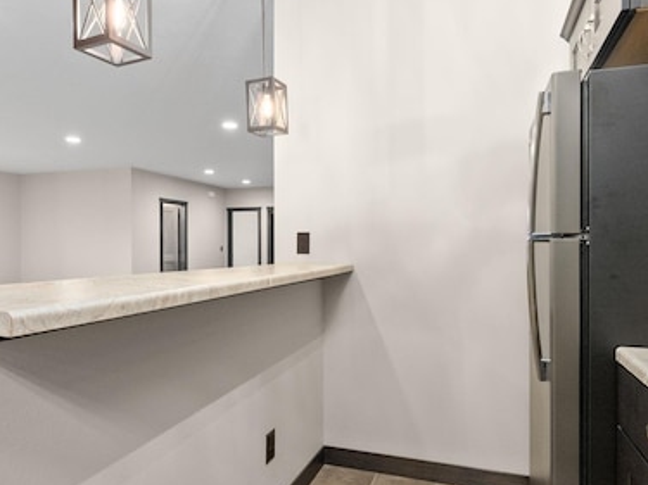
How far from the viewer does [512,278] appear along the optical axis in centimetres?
219

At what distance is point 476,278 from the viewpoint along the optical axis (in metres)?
2.25

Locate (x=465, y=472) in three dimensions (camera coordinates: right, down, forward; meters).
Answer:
(0.68, 1.11, 2.23)

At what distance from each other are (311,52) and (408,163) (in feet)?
2.66

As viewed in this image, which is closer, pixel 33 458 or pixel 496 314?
pixel 33 458

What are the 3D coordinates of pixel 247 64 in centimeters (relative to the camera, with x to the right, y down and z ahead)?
(-58, -134, 371)

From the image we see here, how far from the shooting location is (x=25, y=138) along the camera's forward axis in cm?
614

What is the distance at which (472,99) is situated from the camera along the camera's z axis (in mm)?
2287

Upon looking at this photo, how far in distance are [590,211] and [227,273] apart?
1096 millimetres

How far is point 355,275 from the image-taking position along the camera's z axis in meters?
2.45

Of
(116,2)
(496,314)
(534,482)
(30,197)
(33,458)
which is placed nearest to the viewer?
(33,458)

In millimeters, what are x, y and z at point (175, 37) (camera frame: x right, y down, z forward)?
(-982, -1354, 3253)

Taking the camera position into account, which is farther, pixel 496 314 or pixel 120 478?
pixel 496 314

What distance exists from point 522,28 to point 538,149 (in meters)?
0.96

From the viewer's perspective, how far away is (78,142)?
635 centimetres

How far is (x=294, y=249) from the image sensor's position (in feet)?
8.42

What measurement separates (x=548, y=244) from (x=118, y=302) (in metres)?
1.20

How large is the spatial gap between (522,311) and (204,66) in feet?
9.65

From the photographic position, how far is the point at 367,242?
7.99ft

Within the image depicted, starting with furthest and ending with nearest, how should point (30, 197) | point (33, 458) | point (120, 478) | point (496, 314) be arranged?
1. point (30, 197)
2. point (496, 314)
3. point (120, 478)
4. point (33, 458)

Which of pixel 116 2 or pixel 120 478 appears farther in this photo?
pixel 116 2

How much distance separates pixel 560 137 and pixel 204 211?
9693 millimetres

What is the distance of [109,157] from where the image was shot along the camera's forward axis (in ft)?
24.3
